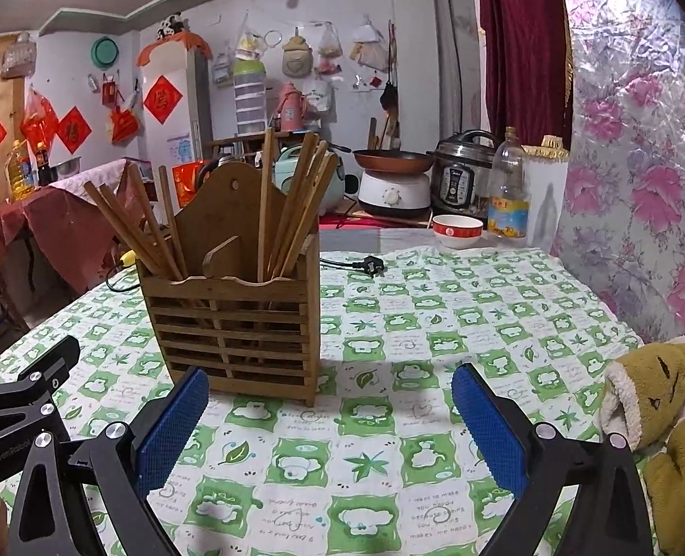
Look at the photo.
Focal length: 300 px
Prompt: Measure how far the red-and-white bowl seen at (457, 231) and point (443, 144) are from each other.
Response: The straight-line distance between the red-and-white bowl seen at (457, 231) and point (443, 144) is 0.396 metres.

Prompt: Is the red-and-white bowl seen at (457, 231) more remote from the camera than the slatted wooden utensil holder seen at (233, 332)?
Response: Yes

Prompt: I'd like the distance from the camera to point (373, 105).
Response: The depth of point (373, 105) is 2.072 metres.

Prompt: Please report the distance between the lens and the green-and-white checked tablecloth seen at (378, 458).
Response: The camera is separated from the green-and-white checked tablecloth seen at (378, 458) by 0.185 metres.

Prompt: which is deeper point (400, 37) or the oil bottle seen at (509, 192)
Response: For point (400, 37) versus the oil bottle seen at (509, 192), the deeper object is point (400, 37).

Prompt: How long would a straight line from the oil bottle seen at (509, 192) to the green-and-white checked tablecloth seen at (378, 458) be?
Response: The green-and-white checked tablecloth seen at (378, 458) lies at a distance from the oil bottle seen at (509, 192) of about 0.650 metres.

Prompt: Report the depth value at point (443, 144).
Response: Relative to the camera, point (443, 144) sits at a depth of 0.830 metres.

